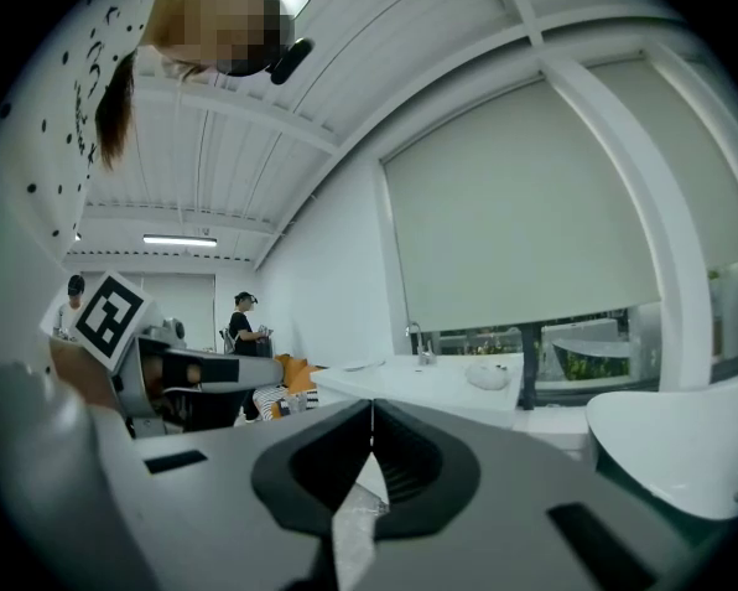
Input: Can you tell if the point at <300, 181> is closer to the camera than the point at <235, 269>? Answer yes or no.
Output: yes
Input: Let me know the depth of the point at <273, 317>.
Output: 3.19 m
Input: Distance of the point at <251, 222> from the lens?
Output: 2.57 m
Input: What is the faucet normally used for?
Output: Dispensing water
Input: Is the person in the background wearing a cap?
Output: Yes, a dark cap
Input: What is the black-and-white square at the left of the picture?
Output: It is a printed fiducial marker, like an AR tag.
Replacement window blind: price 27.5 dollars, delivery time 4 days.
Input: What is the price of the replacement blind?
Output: The replacement blind costs 27.5 dollars.
